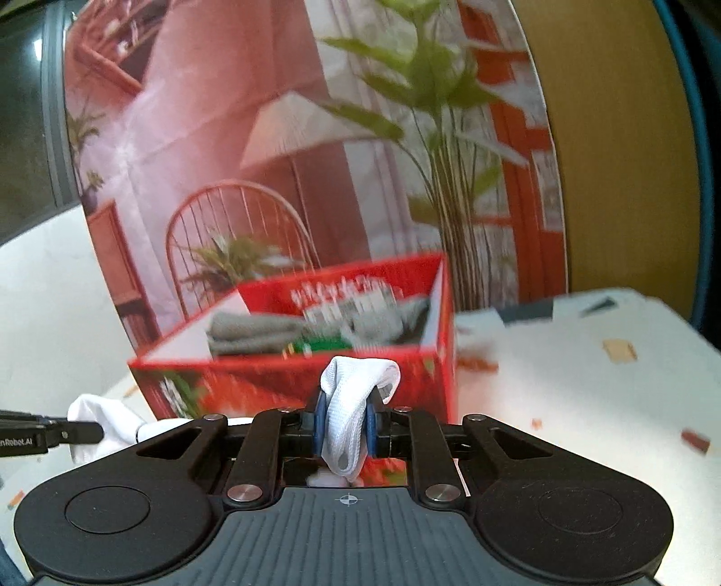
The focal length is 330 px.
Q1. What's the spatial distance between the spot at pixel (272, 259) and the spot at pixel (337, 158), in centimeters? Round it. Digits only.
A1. 26

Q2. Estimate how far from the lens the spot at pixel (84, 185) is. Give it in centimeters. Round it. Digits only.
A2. 79

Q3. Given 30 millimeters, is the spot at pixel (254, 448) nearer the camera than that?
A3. No

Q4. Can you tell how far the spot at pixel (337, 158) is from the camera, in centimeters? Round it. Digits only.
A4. 61

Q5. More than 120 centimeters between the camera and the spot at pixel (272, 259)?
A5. No

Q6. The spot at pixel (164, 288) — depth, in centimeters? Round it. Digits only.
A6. 85

